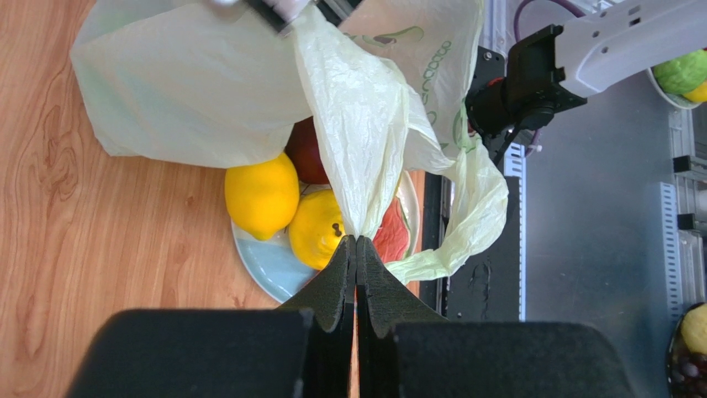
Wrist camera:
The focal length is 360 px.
1. For this image, determine the depth of the surface at x=35, y=56. Measure in cm. Digits only.
30.6
2. how far between the surface at x=582, y=98 and the surface at x=156, y=163
Measure in cm. Digits only.
41.8
3. I'd like the distance from the camera to the surface at x=246, y=267. Measure in cm. Digits only.
34.0
4. Please estimate how far the surface at x=210, y=258 lies from the surface at x=597, y=90. Measure in cm. Digits only.
40.4
5. Depth estimate for the surface at x=156, y=163, please. Measure in cm. Digits only.
33.3
